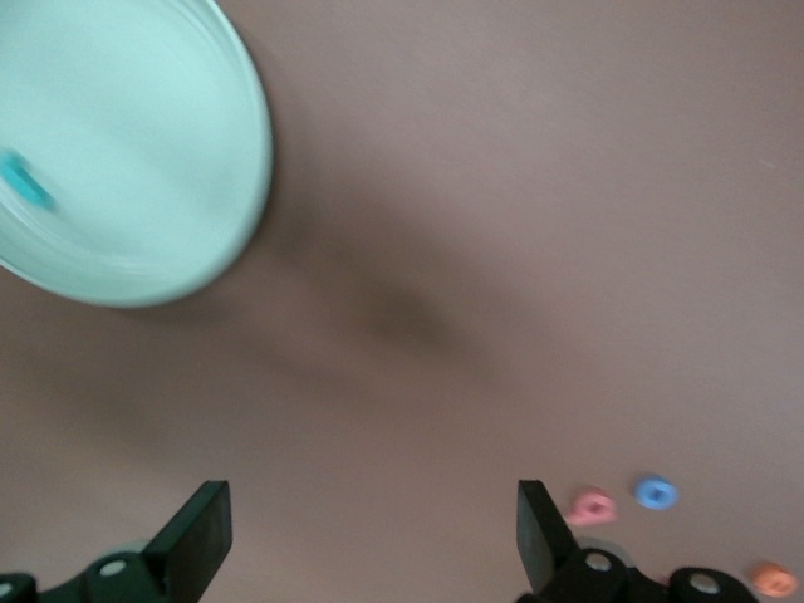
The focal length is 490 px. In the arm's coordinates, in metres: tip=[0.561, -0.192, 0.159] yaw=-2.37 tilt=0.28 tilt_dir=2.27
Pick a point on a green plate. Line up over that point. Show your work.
Green plate: pixel (240, 140)
Going straight down, the gripper lands at: (394, 311)
Offset right in the picture: about -0.084 m
Offset up in the picture: about 0.108 m
Picture right, in the arm's axes = (cos(yaw), sin(yaw)) = (cos(-2.37), sin(-2.37)) = (-0.717, -0.697)
Picture up, in the arm's axes = (-sin(yaw), cos(yaw)) = (0.697, -0.717)
Move = offset right * picture right + offset up * picture up = -0.084 * (-0.717, -0.697) + 0.108 * (0.697, -0.717) = (0.136, -0.019) m
New position = tip + move = (0.561, -0.192) + (0.136, -0.019) = (0.697, -0.211) m
Length of the move = sqrt(0.136^2 + (-0.019)^2) = 0.137 m
Lined up before the move (within 0.02 m)? 0.137 >= 0.02, so no
